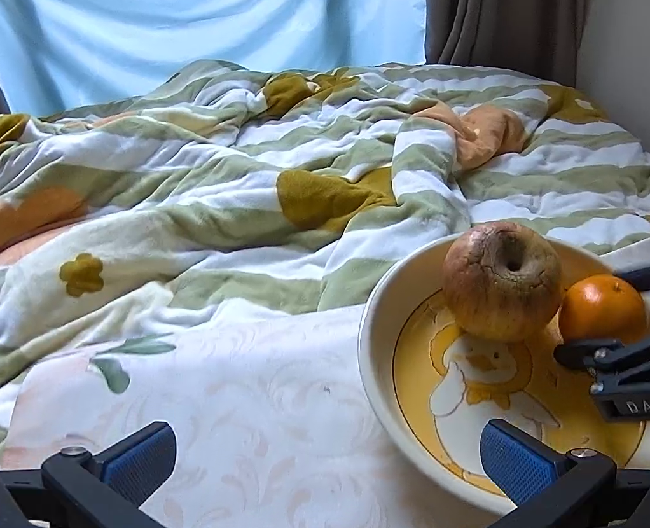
[request] How long would a straight line from the point at (512, 70) to the cream bowl at (378, 383) be? Answer in a sentence.
[reply] Measured point to point, the point at (512, 70) and the cream bowl at (378, 383) are 48.7 inches apart.
[request] Need to know if the wrinkled brown apple at (502, 281) is further from the camera than the point at (126, 357).
[reply] no
[request] Compared with the cream bowl at (378, 383), is the rumpled green-striped quilt at (200, 205) farther from the camera?
[reply] yes
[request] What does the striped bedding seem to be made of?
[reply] It seems to be made of soft, padded fabric.
[request] How far does the point at (104, 388) lie from the point of view of this shot? Answer in a sentence.
[reply] The point at (104, 388) has a depth from the camera of 10.7 inches.
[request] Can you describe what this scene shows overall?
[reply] A bowl with a cartoon duck design holds a wrinkled apple and a small orange citrus fruit, on a pale patterned surface in front of a rumpled striped quilt. Two gripper fingers with blue pads reach in from the bottom edge, and another black gripper reaches in from the right beside the orange fruit. Light blue and dark curtains hang in the background.
